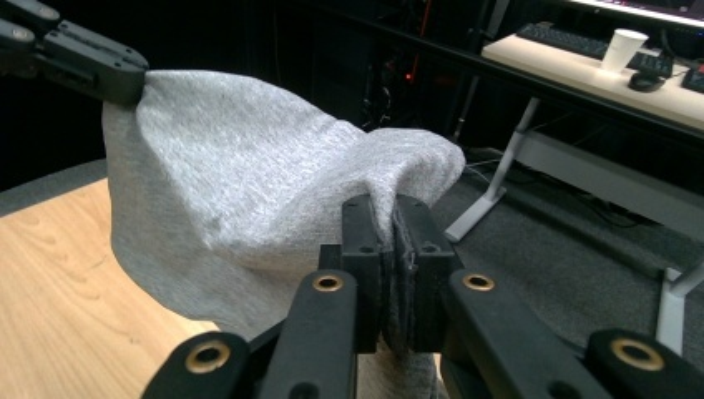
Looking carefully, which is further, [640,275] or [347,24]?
[640,275]

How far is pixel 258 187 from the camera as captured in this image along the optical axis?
0.181 m

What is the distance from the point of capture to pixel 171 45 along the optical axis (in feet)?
3.911

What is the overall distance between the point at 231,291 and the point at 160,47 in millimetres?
1248

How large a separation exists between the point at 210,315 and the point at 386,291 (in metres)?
0.137

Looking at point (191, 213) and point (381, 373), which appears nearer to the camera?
point (381, 373)

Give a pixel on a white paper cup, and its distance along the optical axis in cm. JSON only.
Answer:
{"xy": [623, 49], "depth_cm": 91.9}

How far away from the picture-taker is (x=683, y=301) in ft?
4.210

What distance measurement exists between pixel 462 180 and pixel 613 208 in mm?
711

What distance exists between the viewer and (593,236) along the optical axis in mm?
1556

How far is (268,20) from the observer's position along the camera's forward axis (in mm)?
1338

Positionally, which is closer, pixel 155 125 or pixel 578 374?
pixel 578 374

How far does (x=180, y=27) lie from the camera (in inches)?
46.68

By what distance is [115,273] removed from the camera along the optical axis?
42.2cm

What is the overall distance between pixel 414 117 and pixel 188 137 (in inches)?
76.92

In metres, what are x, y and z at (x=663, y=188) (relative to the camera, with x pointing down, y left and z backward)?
(-0.036, -1.074, -1.233)

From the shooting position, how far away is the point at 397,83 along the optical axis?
1866 mm

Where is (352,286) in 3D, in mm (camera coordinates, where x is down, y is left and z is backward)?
(17, 0, -69)

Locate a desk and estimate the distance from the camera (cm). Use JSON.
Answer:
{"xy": [581, 78], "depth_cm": 89.4}
